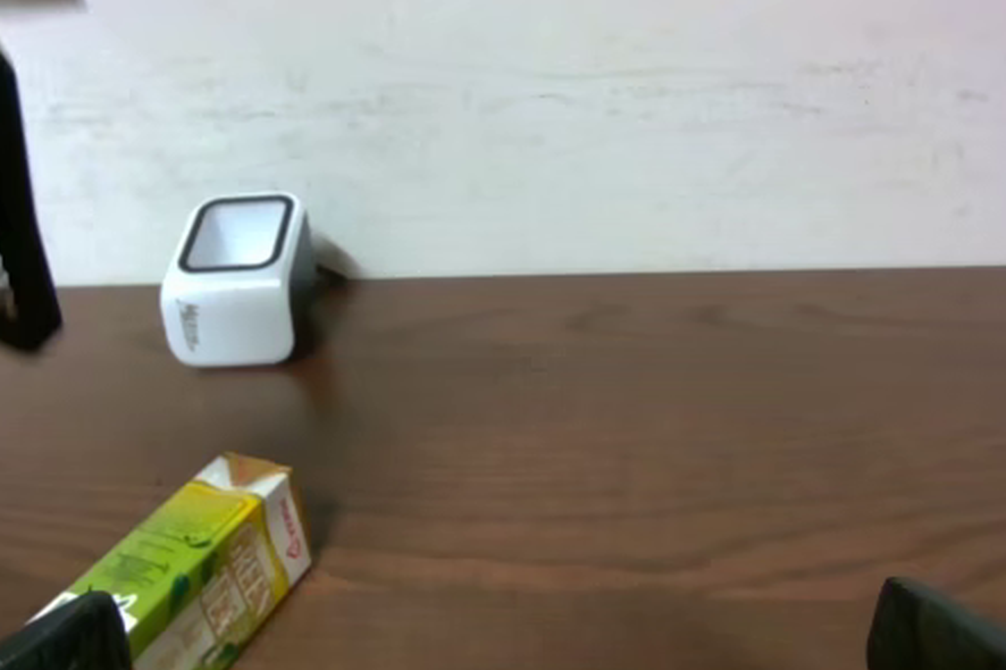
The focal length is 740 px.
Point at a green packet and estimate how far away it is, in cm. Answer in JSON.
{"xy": [203, 568], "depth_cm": 26.9}
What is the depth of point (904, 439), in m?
0.394
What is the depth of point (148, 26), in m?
0.539
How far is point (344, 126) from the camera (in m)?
0.566
